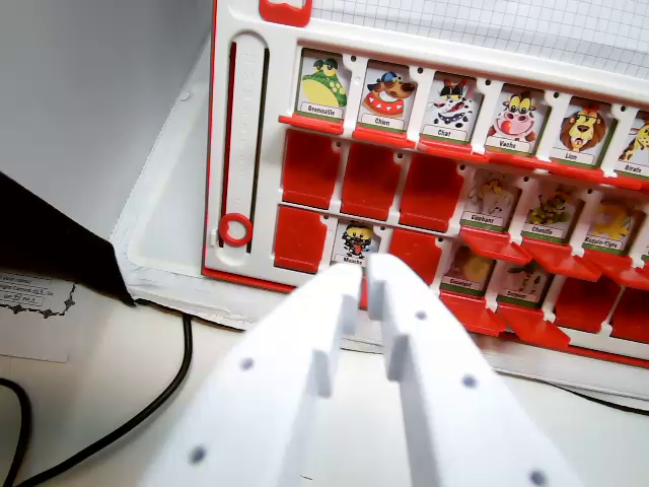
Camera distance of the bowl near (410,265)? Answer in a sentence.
I don't see the bowl anywhere in the frame.
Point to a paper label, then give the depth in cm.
(35,297), 21.7 centimetres
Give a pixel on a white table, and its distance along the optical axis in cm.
(91,386), 19.8 centimetres
